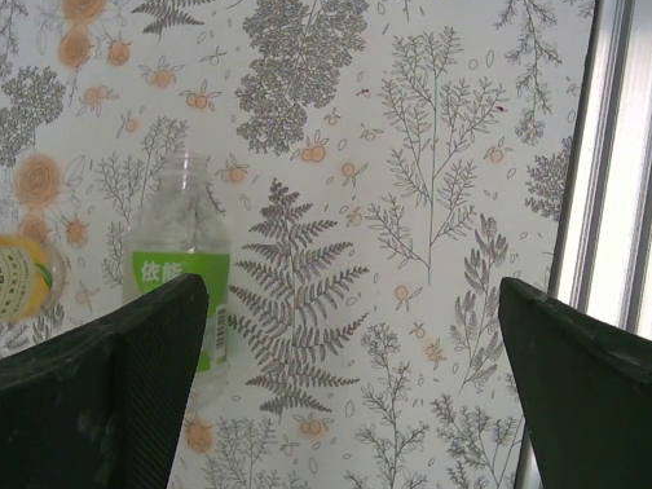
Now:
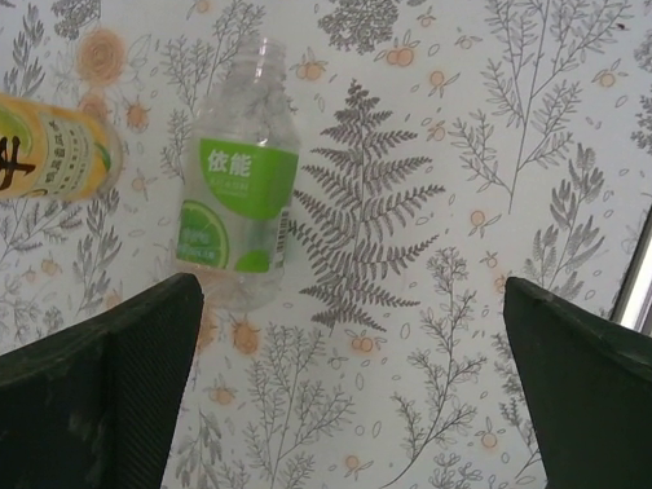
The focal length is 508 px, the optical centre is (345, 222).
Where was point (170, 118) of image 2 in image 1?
[108, 230]
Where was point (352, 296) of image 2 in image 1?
[296, 381]
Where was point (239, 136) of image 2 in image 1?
[174, 241]
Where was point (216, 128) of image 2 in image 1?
[152, 236]
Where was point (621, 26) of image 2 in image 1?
[500, 108]
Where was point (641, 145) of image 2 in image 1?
[534, 209]
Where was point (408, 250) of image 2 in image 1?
[342, 330]
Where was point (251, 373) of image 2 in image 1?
[207, 471]
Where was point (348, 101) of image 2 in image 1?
[271, 198]
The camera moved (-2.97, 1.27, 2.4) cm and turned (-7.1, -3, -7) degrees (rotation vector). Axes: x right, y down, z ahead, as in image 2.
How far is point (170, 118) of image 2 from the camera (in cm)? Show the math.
Match in image 1: (108, 230)
Lens distortion: small
Corrected for the turn = (108, 230) rotated by (7.1, 3, 7) degrees = (142, 140)
Parallax in x = 142 - 170 = -28 px
Pixels from centre = 142 - 345 = -203 px
Depth = (focal length * move right - pixels from centre * move ahead) / parallax = (508 * (-2.97) - (-203) * 2.4) / (-28) = (-1508.76 - (-487.2)) / (-28) = -1021.56 / (-28) = 36.5 cm
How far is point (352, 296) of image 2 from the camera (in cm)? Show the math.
Match in image 1: (296, 381)
Lens distortion: small
Corrected for the turn = (296, 381) rotated by (7.1, 3, 7) degrees = (309, 308)
Parallax in x = 309 - 352 = -43 px
Pixels from centre = 309 - 345 = -36 px
Depth = (focal length * move right - pixels from centre * move ahead) / parallax = (508 * (-2.97) - (-36) * 2.4) / (-43) = (-1508.76 - (-86.4)) / (-43) = -1422.36 / (-43) = 33.1 cm
